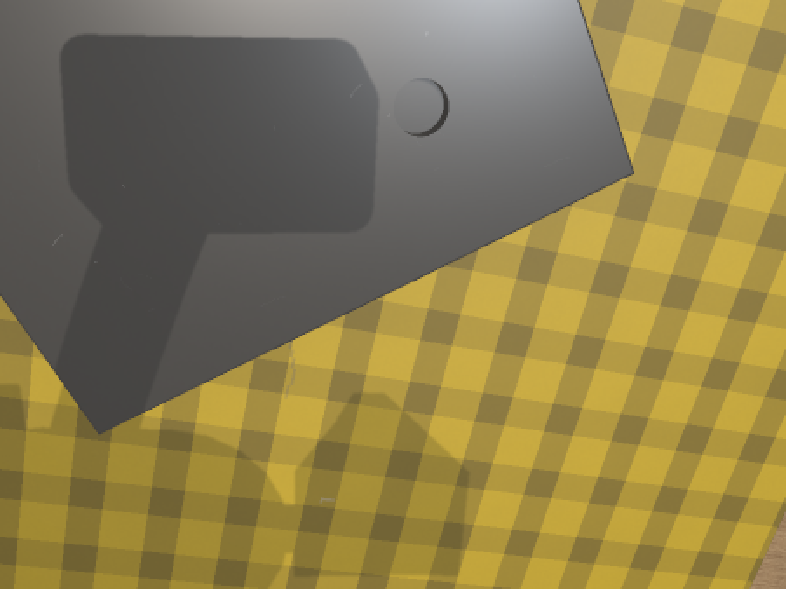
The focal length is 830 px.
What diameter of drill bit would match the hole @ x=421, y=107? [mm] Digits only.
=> 9
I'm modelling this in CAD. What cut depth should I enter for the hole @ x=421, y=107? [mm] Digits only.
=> 4
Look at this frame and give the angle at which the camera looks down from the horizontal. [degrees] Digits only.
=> 70
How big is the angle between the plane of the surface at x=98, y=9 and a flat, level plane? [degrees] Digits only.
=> 0
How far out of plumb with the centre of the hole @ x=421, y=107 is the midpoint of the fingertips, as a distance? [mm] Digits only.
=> 61
